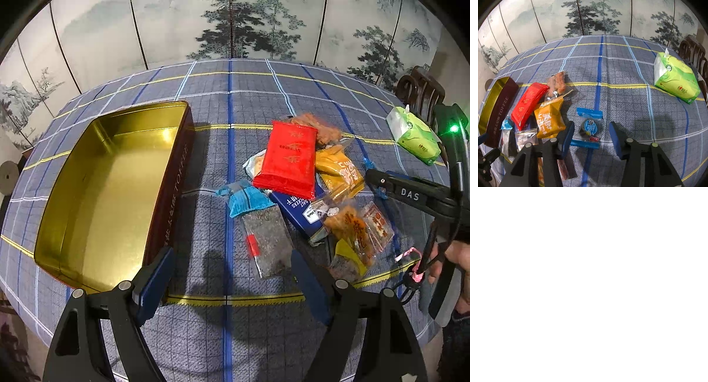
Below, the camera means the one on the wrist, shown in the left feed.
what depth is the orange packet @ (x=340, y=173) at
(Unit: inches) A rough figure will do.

Approximately 7 inches.

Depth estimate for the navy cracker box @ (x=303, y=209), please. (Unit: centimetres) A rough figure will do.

17 centimetres or so.

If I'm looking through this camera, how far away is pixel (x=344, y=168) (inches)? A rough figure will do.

The depth is 7 inches.

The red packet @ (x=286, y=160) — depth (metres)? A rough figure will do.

About 0.18 metres from the camera.

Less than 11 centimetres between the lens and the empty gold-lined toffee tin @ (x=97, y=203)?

no

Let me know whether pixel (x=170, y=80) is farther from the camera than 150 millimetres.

yes

